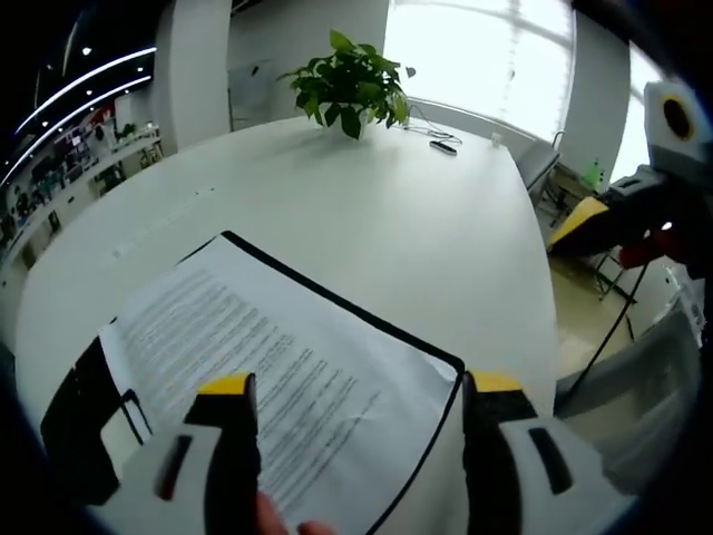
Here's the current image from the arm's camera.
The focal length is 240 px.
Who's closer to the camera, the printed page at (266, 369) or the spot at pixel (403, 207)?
printed page at (266, 369)
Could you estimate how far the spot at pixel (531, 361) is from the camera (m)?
0.172
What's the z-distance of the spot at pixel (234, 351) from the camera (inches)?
6.2
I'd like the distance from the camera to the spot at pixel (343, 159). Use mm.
508
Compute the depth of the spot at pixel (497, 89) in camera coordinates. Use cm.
132.6
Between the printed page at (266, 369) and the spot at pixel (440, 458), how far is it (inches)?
5.6
